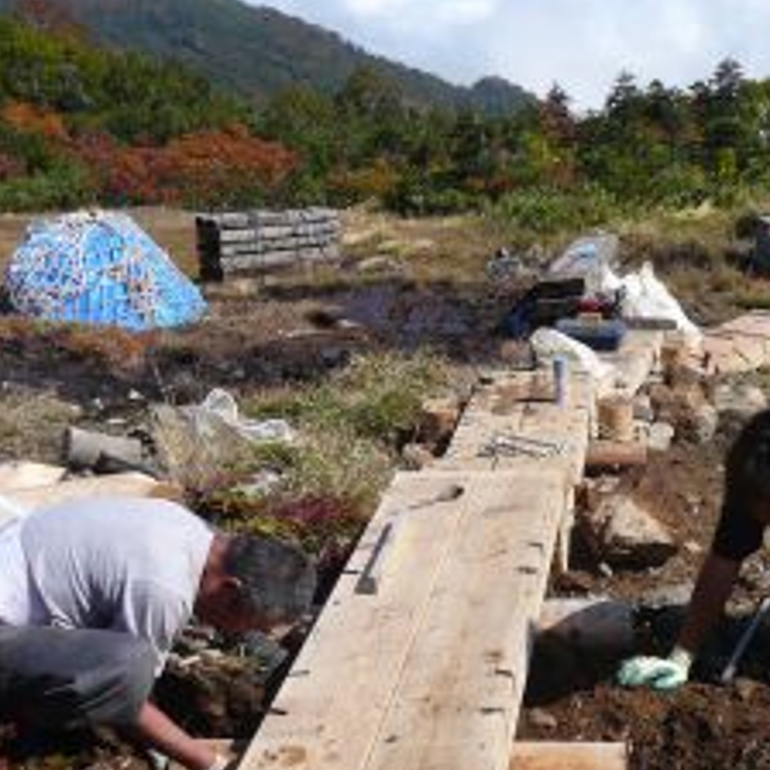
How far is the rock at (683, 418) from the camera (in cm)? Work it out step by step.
Endpoints: (655, 415), (718, 415)
Physical span: about 34.5 cm
Apparent span = 718 - 655 = 63 px
Focal length: about 1360 px
Distance = focal length * physical span / apparent span = 1360 * 34.5 / 63 = 744.8 cm
